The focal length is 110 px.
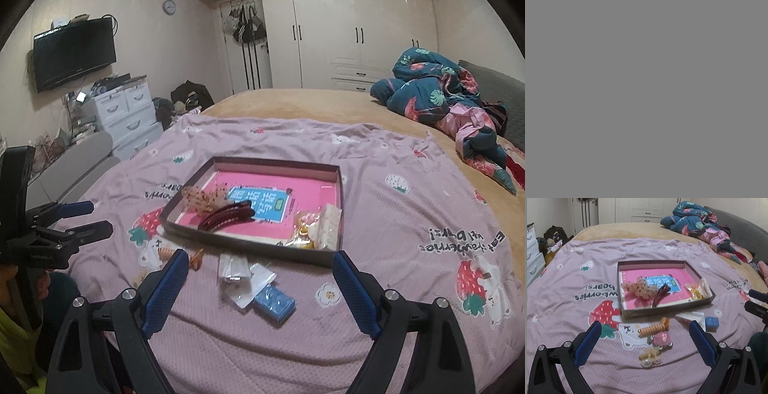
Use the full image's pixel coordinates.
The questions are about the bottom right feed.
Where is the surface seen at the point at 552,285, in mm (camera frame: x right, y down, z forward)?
(-359, -38, 289)

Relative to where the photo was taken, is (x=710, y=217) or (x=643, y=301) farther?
(x=710, y=217)

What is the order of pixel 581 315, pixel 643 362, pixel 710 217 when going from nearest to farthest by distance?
pixel 643 362
pixel 581 315
pixel 710 217

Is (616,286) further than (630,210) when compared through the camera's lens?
No

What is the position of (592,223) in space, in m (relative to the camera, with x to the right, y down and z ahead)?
(-1.552, -2.065, 2.253)

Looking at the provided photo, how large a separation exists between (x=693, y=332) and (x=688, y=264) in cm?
40.7

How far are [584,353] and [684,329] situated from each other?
24.0cm

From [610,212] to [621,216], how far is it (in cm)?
31.0

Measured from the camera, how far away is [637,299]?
31.1cm

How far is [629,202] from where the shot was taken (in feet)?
5.76

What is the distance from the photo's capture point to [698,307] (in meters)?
0.31

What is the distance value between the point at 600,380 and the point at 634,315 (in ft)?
0.57

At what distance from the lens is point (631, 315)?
25.4 cm

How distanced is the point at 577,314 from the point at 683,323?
0.28 metres

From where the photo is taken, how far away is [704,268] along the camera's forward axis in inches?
18.98

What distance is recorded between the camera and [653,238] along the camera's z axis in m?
0.79

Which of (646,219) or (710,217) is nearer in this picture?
(710,217)

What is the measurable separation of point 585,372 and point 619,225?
1544 millimetres

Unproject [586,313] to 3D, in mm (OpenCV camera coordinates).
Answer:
(-162, 47, 253)

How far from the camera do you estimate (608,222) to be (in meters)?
2.01

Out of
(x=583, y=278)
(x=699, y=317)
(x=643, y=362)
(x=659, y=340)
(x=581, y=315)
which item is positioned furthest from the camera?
(x=583, y=278)

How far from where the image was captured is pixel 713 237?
0.85 meters

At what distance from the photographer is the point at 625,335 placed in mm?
227
